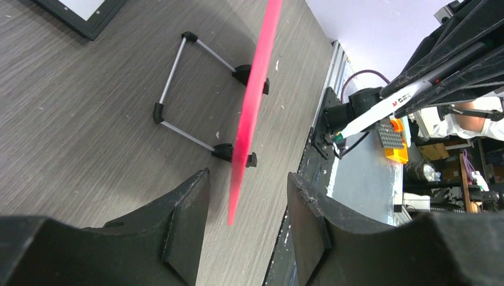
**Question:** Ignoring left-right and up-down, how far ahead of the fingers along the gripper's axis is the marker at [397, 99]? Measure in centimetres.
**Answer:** 4.8

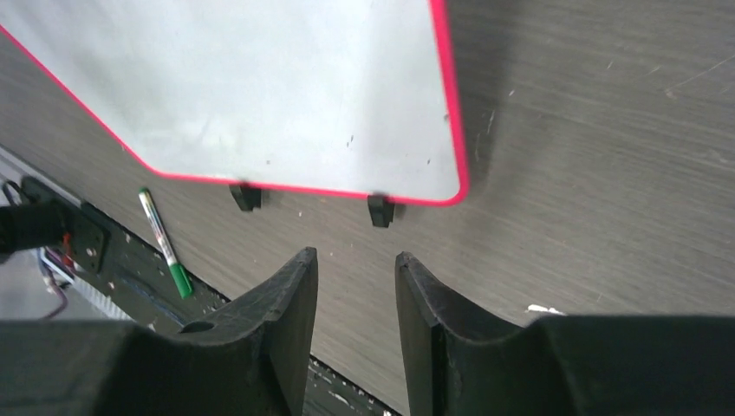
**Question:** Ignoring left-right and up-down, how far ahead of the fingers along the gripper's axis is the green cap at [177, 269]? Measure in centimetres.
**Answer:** 14.7

